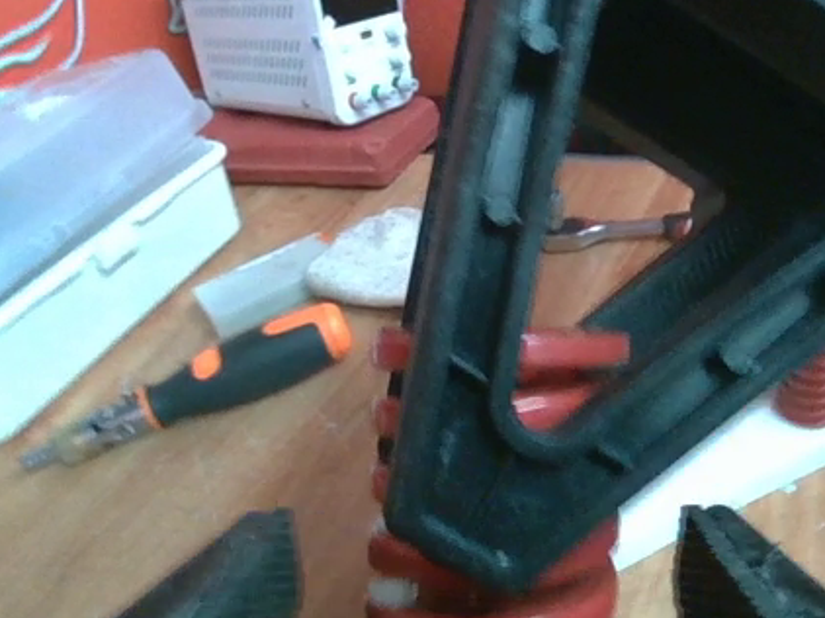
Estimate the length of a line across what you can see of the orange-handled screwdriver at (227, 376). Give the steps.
True size ≈ 19.0 cm
Opposite edges: (24, 467), (347, 324)
Size in pixels = sqrt((347 - 24)^2 + (467 - 324)^2) = 353 px
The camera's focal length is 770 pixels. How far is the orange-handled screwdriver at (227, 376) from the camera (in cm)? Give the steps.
Distance from the camera = focal length * true size / size in pixels = 770 * 19.0 / 353 = 41.4 cm
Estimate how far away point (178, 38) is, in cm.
75.4
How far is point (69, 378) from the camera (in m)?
0.471
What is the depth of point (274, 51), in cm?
63.2
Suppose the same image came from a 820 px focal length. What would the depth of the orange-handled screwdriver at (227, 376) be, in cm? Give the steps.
Distance from the camera = focal length * true size / size in pixels = 820 * 19.0 / 353 = 44.1 cm
